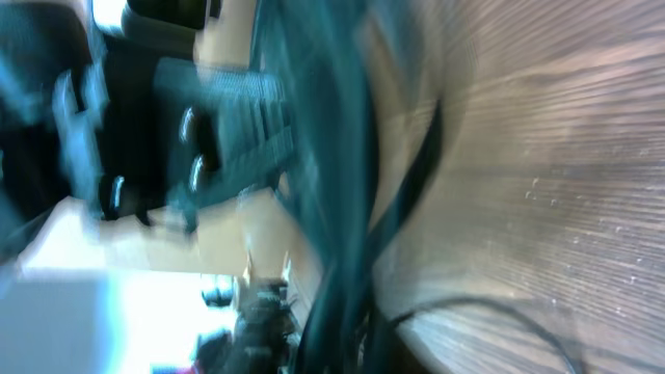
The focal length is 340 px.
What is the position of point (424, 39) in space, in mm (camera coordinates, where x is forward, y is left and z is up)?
(393, -111, 170)

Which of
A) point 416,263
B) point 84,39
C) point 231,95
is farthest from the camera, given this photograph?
point 416,263

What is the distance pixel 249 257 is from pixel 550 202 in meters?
0.749

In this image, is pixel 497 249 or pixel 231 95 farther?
pixel 497 249

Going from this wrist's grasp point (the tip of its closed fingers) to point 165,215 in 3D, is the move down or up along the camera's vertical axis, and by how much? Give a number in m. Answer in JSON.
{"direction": "up", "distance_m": 0.020}

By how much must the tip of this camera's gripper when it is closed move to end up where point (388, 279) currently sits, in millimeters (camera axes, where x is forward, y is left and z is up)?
(318, -72, -81)

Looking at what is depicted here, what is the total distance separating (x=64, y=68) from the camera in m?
0.180

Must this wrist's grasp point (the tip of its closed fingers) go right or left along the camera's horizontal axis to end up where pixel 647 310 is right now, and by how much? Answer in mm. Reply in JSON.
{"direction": "right", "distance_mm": 161}

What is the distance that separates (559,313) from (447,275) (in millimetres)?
109

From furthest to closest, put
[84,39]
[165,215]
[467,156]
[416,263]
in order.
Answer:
[416,263] → [467,156] → [84,39] → [165,215]

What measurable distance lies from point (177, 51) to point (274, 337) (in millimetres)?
151

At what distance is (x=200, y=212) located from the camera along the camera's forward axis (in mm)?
146

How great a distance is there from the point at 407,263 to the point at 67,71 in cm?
33.7

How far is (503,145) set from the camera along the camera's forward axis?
267 millimetres

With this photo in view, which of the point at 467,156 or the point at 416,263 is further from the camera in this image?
the point at 416,263

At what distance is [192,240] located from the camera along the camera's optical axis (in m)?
0.801

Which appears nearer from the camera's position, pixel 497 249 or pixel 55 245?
pixel 497 249

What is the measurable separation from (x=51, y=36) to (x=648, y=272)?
0.333 m

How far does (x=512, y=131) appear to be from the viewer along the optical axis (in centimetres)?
26.0

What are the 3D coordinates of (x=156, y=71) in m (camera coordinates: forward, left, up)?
(0.141, 0.073, 0.048)

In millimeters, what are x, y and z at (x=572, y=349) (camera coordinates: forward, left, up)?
(200, -146, -99)

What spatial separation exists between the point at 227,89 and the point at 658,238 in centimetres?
21.8

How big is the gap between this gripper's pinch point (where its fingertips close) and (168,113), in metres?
0.104

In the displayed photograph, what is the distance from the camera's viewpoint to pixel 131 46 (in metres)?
0.150

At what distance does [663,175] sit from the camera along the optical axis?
169mm

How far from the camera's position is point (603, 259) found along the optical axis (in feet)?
0.623

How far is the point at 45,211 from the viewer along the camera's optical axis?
0.199m
